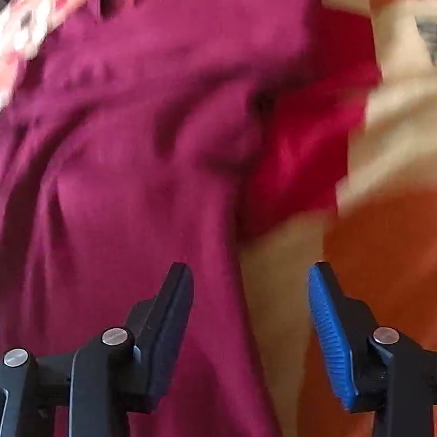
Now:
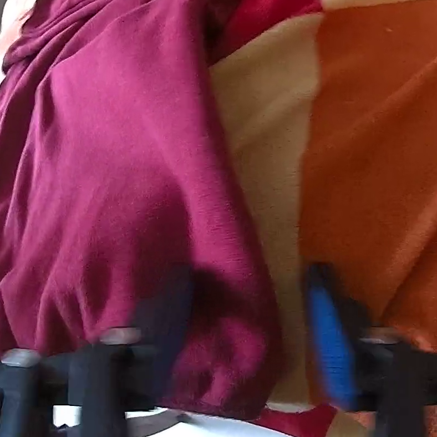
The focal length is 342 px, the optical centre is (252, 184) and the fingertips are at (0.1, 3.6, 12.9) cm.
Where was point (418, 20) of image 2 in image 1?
[416, 220]
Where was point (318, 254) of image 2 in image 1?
[313, 408]
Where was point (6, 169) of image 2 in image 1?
[13, 267]
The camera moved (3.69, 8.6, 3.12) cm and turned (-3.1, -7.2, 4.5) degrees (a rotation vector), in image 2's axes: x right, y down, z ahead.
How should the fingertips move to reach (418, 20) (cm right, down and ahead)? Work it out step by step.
Match in image 1: (416, 220)
Lens distortion: too large to triangulate
Depth ≈ 14.7 cm
Right of the camera ≈ 8.6 cm
Down from the camera ≈ -8.5 cm
From the fingertips = (right, down, depth) − fingertips = (8.6, -8.5, 14.7) − (0.1, 3.6, 12.9) = (8.5, -12.1, 1.8) cm
Would the fingertips close on that exact spot? no
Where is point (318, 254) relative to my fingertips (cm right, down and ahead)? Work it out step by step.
Match in image 1: (313, 408)
Lens distortion: too large to triangulate
Depth ≈ 12.1 cm
Right of the camera = (x − centre x) × depth ÷ focal length = (318 − 252) × 12.1 ÷ 342 = 2.3 cm
Down from the camera = (y − centre y) × depth ÷ focal length = (254 − 184) × 12.1 ÷ 342 = 2.5 cm
From the fingertips = (right, down, depth) − fingertips = (2.3, 2.5, 12.1) − (0.1, 3.6, 12.9) = (2.2, -1.1, -0.8) cm
Would the fingertips close on that exact spot? maybe
